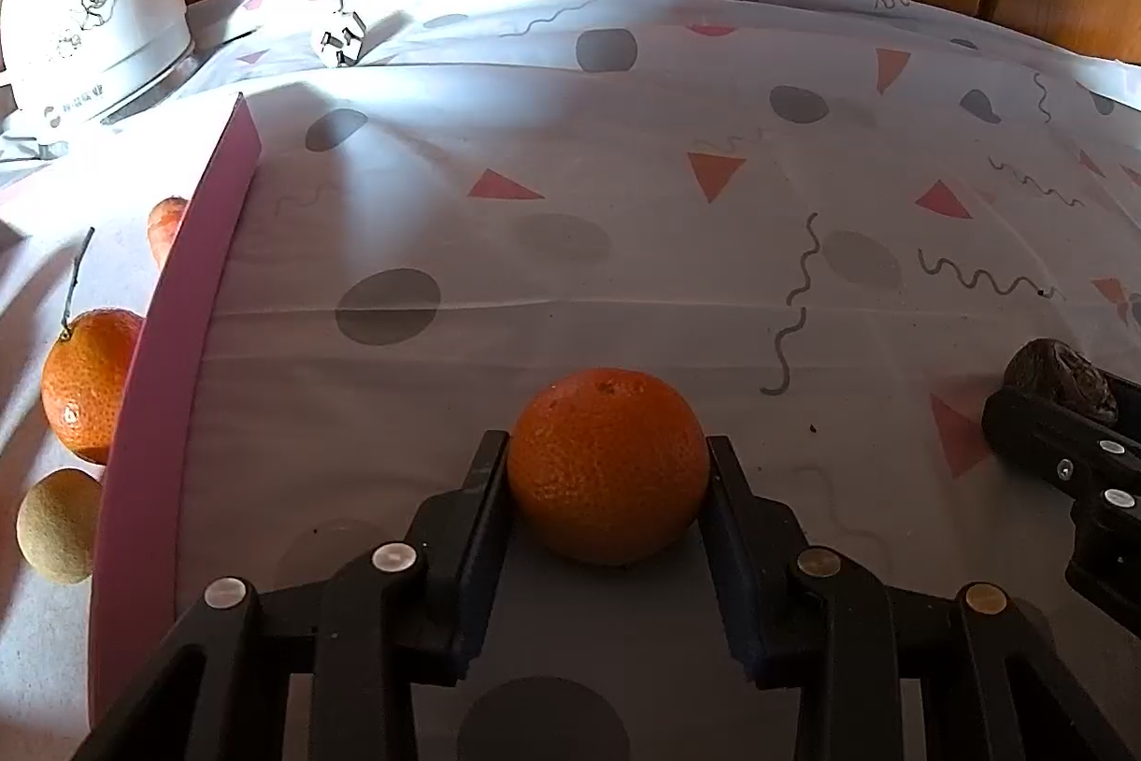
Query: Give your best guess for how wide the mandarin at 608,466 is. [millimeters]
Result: Somewhere near 37 mm.
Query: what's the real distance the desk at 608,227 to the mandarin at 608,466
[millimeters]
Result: Close to 104 mm.
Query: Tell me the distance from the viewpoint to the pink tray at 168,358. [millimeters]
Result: Maybe 112 mm.
